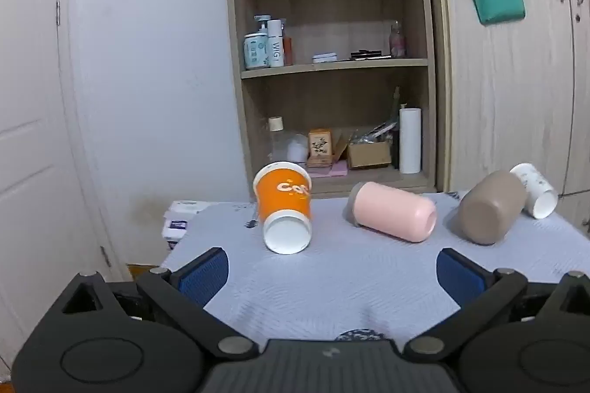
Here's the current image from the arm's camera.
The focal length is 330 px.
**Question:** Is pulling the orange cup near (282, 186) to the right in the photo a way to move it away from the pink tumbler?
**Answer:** No.

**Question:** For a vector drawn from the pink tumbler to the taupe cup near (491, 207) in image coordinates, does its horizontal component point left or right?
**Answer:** Right.

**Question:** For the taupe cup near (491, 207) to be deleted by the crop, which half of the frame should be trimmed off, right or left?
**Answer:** Right.

